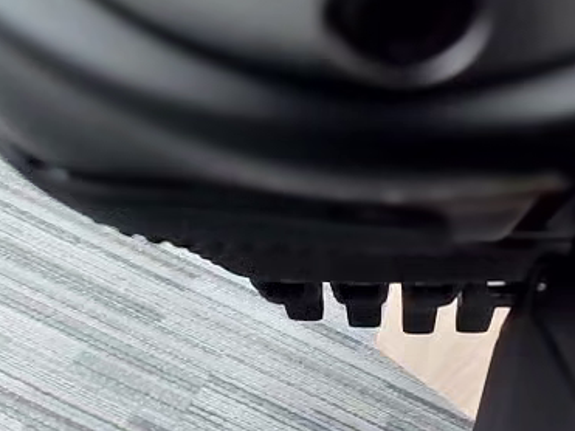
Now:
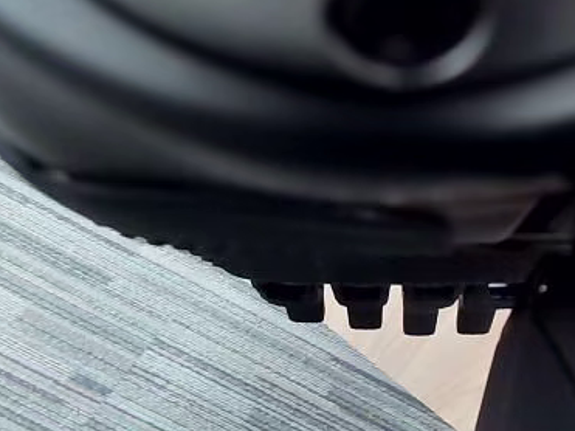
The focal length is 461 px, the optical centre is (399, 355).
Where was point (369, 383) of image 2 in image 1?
[428, 411]
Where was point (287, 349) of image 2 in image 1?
[342, 379]
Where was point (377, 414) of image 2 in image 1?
out of view
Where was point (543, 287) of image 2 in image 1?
on the gripper
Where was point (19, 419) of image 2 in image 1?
out of view
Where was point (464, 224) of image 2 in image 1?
on the gripper
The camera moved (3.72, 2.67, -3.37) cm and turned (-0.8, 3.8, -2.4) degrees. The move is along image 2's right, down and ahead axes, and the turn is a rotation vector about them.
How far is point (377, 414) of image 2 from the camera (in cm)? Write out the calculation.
In image 1: out of view, so can't triangulate
Depth ≈ 59.5 cm
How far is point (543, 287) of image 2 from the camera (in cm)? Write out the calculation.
In image 1: it moves with the camera, so can't triangulate
Depth ≈ 6.5 cm
